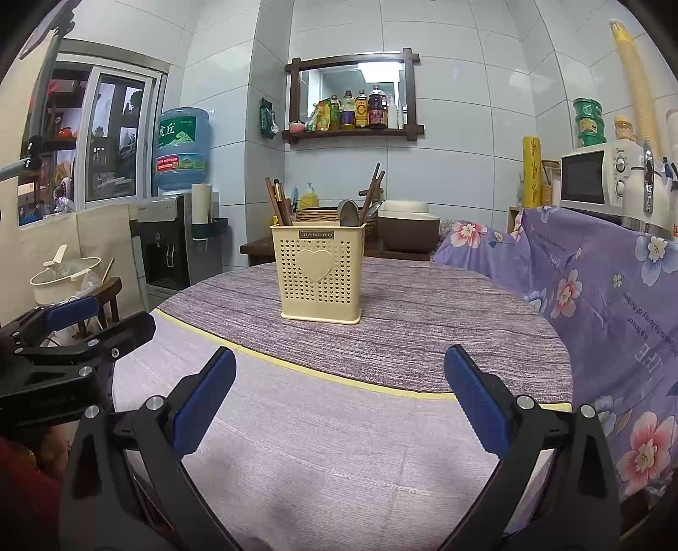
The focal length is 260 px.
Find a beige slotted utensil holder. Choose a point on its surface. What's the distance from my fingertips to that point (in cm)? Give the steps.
Where the fingertips would meet: pixel (342, 345), depth ≈ 12.9 cm
Beige slotted utensil holder: pixel (318, 257), depth ≈ 38.2 cm
Forward = object depth - fingertip depth = 38.2 - 12.9 = 25.3 cm
Right of the fingertips ≈ -3.2 cm
Down from the fingertips ≈ -6.0 cm
Straight-line distance = √(forward² + right² + down²) = √(25.3² + (-3.2)² + (-6.0)²) = 26.2 cm
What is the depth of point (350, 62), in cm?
110.4
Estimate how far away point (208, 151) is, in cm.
104.9
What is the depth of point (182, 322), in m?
0.396
